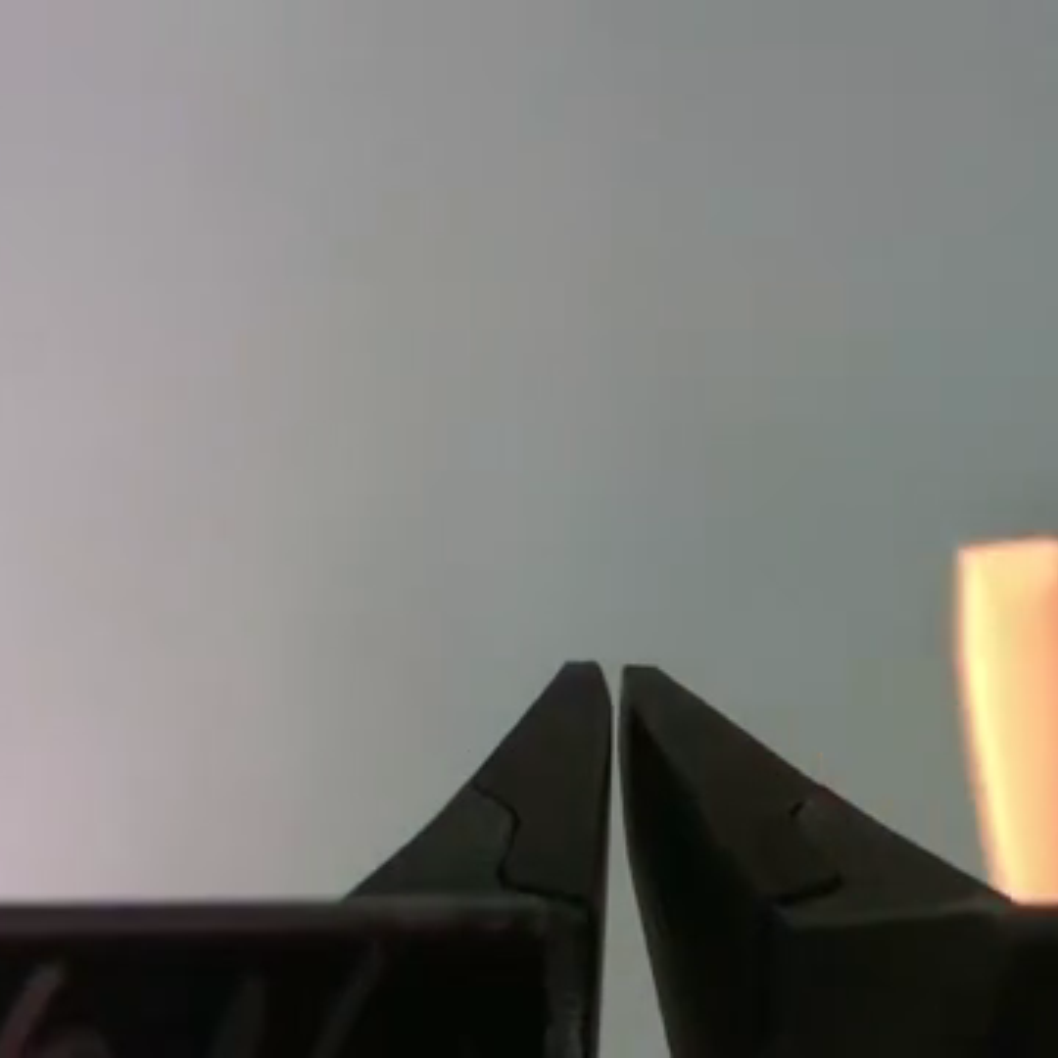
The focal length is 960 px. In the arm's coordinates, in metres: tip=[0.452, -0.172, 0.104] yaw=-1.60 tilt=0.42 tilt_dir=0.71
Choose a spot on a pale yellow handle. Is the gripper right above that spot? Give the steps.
Pale yellow handle: at (1018, 650)
Going straight down, the gripper lands at: (711, 602)
Offset right in the image ≈ 0.062 m
Offset up in the image ≈ -0.009 m
Image right, in the arm's axes = (cos(yaw), sin(yaw)) = (cos(-1.60), sin(-1.60)) = (-0.029, -1.000)
Image up, in the arm's axes = (-sin(yaw), cos(yaw)) = (1.000, -0.029)
Move = offset right × image right + offset up × image up = 0.062 × (-0.029, -1.000) + (-0.009) × (1.000, -0.029) = (-0.011, -0.062) m
New position = tip + move = (0.452, -0.172) + (-0.011, -0.062) = (0.441, -0.234) m
Length of the move = √((-0.011)² + (-0.062)²) = 0.063 m
Lined up (within 0.02 m)? 0.063 ≥ 0.02, so no
